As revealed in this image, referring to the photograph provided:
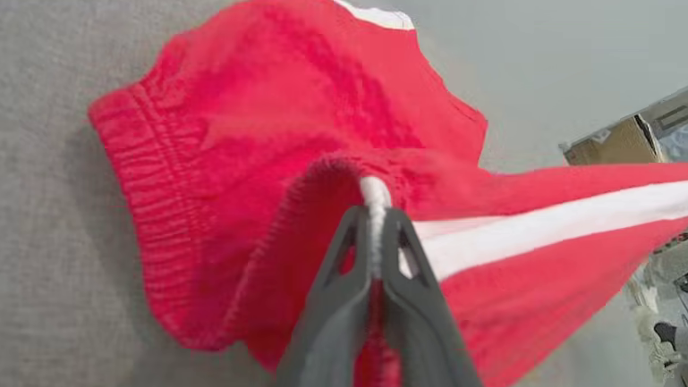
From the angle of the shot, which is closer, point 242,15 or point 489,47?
point 242,15

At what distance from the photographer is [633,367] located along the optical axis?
471 millimetres

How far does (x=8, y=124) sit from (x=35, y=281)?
48mm

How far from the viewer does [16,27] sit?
0.461ft

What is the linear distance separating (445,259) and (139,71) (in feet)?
0.436

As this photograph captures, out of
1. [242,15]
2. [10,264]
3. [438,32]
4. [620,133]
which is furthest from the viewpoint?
[620,133]

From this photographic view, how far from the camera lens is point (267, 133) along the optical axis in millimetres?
169

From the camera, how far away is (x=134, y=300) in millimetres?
134

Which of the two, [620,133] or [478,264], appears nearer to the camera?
[478,264]

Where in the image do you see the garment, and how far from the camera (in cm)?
(256,150), 16.4 cm

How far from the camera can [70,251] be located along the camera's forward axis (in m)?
0.126

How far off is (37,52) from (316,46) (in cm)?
11.6

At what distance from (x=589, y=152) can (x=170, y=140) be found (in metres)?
1.330

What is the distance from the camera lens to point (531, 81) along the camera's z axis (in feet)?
3.048

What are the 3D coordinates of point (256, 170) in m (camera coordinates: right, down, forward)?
(-0.032, -0.009, 0.161)

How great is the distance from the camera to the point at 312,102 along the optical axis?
0.206m

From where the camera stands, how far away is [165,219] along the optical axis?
0.144 meters

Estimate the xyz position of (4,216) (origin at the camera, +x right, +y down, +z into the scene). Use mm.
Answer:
(-93, 6, 119)
